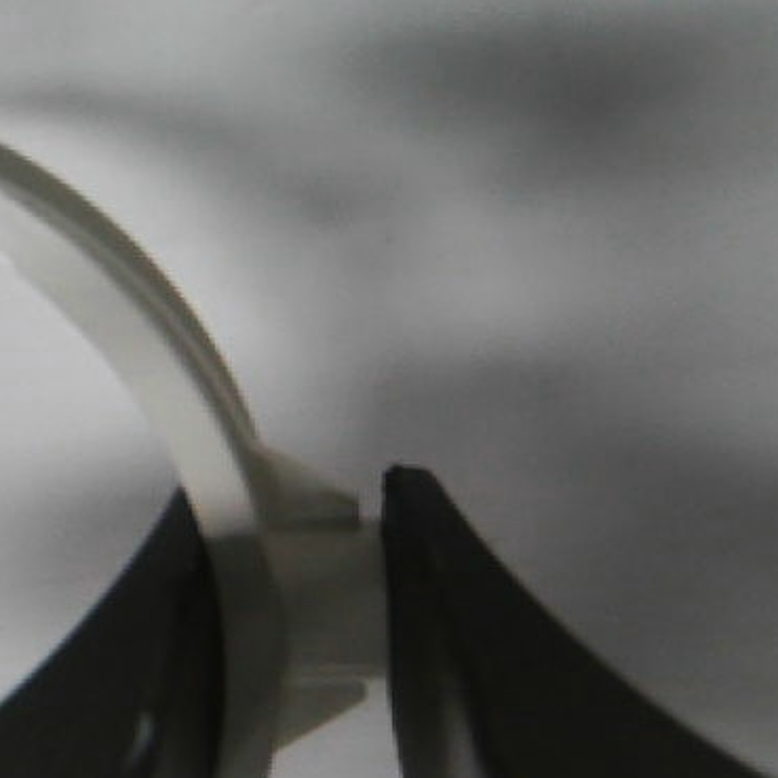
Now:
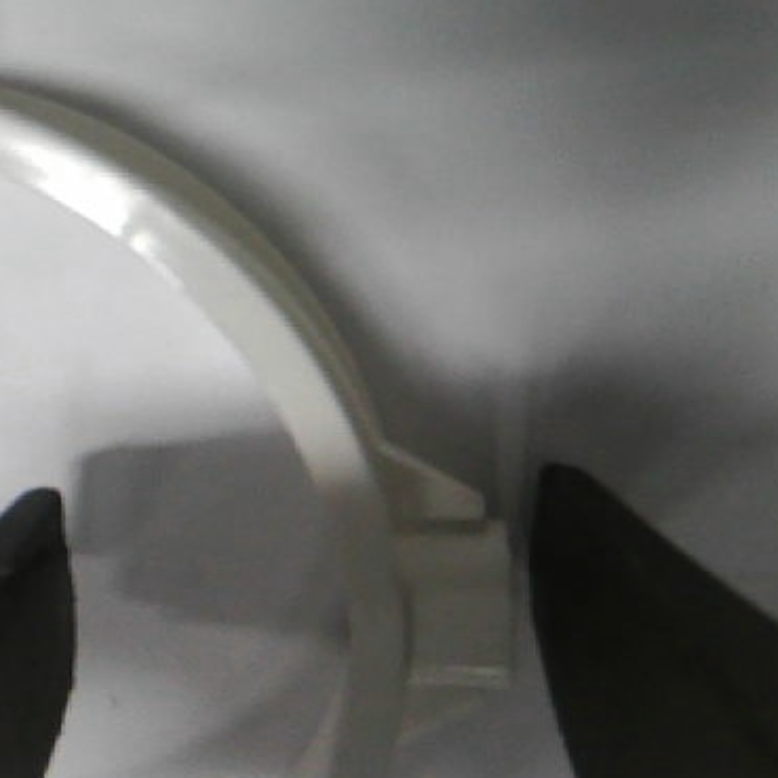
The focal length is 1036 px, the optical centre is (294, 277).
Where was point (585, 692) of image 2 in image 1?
on the gripper
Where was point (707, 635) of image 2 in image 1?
on the gripper
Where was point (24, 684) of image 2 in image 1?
on the gripper
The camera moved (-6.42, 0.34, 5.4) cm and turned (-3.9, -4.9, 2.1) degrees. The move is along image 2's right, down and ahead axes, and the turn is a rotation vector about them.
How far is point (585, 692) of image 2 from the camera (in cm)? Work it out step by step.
Same point in image 1: it moves with the camera, so can't triangulate
Estimated depth ~ 10.1 cm
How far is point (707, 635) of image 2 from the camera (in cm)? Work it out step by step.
Same point in image 1: it moves with the camera, so can't triangulate
Estimated depth ~ 8.0 cm
